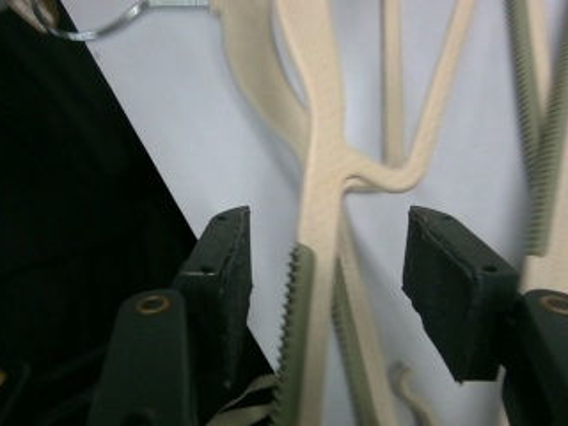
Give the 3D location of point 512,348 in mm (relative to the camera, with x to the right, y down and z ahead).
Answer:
(37, 22, 61)

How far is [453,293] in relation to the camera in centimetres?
7.1

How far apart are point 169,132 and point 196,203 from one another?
3.0cm

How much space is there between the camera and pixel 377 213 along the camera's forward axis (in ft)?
0.435

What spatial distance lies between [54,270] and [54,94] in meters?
0.111

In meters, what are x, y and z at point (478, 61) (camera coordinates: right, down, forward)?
(0.075, -0.059, 0.146)

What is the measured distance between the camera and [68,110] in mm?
232

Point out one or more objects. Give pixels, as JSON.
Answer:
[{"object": "cream hanger", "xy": [320, 178]}]

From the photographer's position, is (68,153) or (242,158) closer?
(242,158)

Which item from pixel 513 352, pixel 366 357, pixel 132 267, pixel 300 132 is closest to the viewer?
pixel 513 352

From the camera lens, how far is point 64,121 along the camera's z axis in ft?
0.756

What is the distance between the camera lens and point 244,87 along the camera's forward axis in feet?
0.483

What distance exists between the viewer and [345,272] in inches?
4.55

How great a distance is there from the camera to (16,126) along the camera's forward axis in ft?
0.741

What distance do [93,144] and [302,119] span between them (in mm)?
148

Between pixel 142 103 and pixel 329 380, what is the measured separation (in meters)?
0.118

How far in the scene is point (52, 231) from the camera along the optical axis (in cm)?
19.7

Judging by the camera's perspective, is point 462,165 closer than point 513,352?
No
